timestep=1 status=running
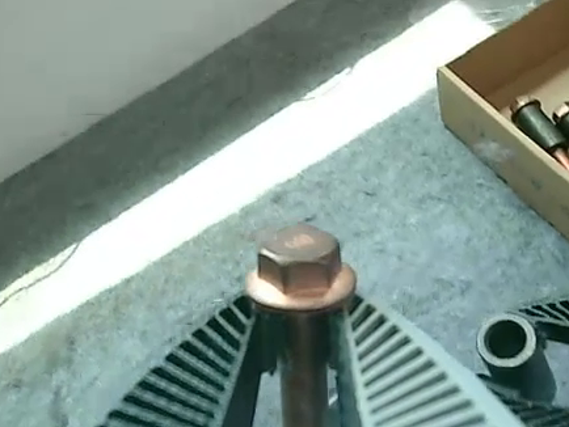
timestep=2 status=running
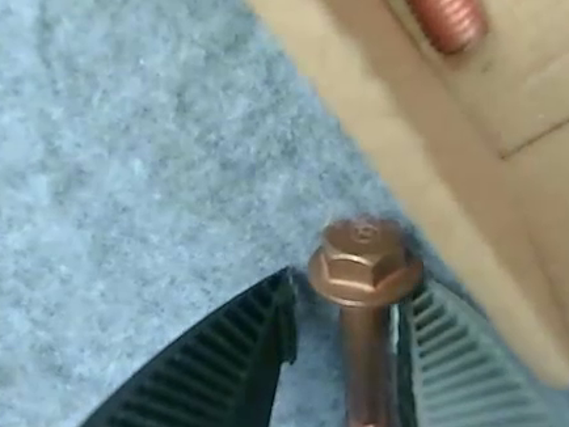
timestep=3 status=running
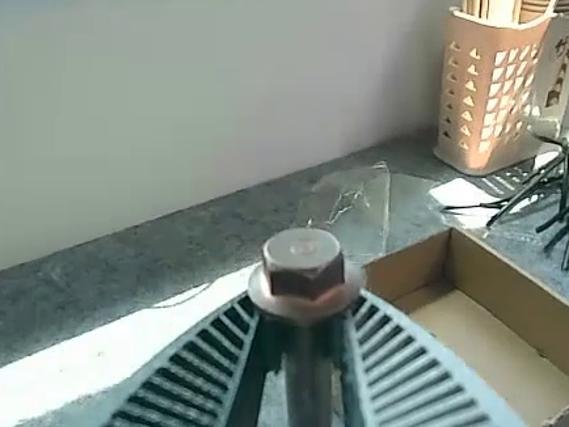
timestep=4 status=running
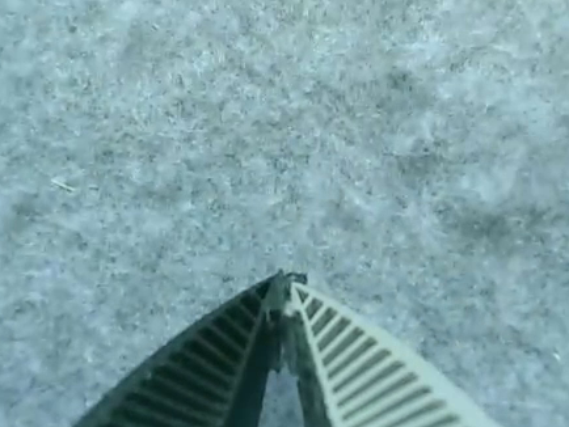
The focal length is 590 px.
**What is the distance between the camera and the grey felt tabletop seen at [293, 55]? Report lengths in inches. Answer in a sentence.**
I'd estimate 5.8 in.

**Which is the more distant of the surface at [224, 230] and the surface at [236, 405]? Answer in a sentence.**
That would be the surface at [224, 230].

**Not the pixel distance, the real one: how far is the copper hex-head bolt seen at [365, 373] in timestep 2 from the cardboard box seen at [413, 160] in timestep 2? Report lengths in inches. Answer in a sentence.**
My estimate is 2.9 in.

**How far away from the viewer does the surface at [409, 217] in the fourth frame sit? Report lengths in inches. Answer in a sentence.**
I'd say 5.5 in.

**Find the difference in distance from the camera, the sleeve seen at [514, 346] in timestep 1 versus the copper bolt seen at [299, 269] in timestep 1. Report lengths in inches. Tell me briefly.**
Estimated 2.7 in.

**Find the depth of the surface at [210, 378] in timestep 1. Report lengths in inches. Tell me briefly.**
Roughly 3.9 in from the viewpoint.

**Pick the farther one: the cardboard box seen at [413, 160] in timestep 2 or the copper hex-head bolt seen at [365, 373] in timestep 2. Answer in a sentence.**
The farther one is the copper hex-head bolt.

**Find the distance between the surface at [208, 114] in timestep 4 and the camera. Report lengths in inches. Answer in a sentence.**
It's about 5.8 in away.

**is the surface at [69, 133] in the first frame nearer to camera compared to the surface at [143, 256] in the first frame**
no

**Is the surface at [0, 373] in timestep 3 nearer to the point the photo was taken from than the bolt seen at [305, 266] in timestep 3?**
no

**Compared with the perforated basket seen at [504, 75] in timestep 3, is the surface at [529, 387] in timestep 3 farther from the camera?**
no

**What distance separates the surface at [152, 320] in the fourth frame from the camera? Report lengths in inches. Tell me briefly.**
Looks like 5.7 in.

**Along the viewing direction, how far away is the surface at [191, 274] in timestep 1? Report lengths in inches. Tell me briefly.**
Estimated at 15.5 in.

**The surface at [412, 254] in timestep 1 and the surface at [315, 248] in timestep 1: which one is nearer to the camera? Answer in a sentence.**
The surface at [315, 248] in timestep 1 is nearer.

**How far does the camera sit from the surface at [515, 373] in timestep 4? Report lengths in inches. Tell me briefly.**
5.2 in or so.

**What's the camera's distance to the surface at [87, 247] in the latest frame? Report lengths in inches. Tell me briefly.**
5.9 in or so.

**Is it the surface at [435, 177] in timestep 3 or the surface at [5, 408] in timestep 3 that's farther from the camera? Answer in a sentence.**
The farther one is the surface at [435, 177] in timestep 3.

